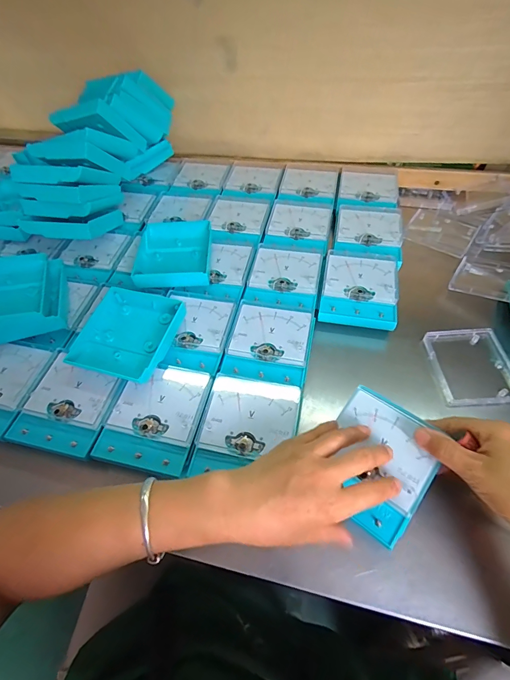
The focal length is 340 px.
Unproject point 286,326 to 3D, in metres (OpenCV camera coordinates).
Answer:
(0.040, -0.017, 0.432)

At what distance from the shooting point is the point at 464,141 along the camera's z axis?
0.593 meters

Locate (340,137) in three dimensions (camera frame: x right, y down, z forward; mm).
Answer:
(155, -368, 623)

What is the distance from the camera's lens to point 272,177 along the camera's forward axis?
62.4 cm

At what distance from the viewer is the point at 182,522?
261 millimetres

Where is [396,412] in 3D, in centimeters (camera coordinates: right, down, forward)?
(14.3, 7.3, 34.5)

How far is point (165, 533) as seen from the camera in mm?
259

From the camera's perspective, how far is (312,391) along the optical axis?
0.414 meters

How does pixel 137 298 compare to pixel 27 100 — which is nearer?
pixel 137 298

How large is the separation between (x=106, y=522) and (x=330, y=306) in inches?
13.38

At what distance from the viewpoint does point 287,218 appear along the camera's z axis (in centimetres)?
55.8

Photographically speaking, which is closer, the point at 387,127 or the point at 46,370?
the point at 46,370

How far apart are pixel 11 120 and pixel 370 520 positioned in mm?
1129

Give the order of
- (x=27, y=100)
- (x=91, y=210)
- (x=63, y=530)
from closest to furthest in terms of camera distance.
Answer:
1. (x=63, y=530)
2. (x=91, y=210)
3. (x=27, y=100)

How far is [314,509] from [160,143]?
634 mm

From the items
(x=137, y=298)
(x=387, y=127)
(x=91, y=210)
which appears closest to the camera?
(x=137, y=298)

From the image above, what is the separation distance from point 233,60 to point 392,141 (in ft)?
0.997

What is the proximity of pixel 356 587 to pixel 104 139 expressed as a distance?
0.649m

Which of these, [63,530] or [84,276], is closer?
[63,530]

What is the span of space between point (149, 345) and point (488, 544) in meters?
0.416

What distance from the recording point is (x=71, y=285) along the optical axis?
0.489m

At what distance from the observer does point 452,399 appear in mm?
396

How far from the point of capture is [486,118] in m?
0.557
